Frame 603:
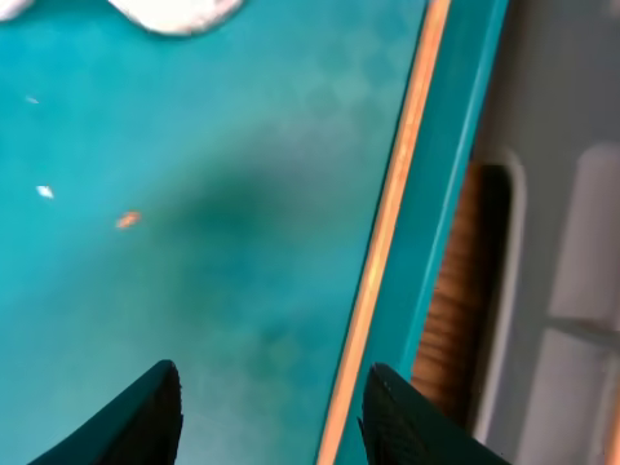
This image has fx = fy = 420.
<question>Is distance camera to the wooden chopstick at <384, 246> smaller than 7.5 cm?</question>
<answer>nope</answer>
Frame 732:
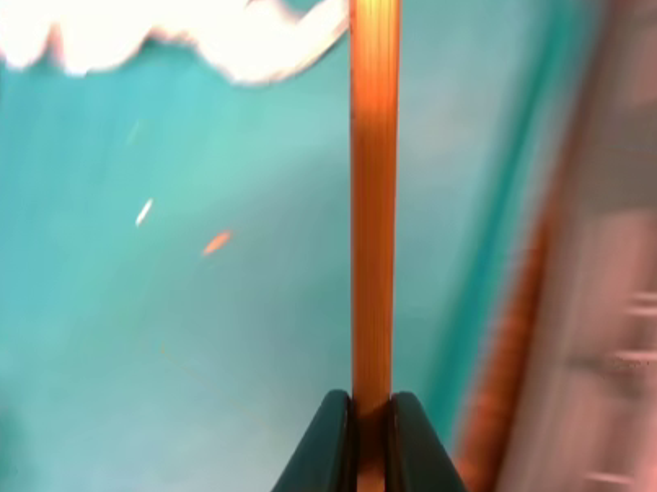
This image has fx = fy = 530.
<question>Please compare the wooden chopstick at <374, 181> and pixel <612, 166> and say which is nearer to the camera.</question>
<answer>the wooden chopstick at <374, 181></answer>
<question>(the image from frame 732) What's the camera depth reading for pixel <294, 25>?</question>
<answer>about 20.4 cm</answer>
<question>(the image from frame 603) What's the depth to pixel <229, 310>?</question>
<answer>about 16.1 cm</answer>
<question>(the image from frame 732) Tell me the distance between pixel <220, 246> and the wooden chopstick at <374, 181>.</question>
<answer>about 15.8 cm</answer>
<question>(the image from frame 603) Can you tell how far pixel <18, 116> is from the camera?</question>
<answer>about 14.4 cm</answer>
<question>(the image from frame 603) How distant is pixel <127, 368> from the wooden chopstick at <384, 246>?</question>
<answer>about 11.1 cm</answer>
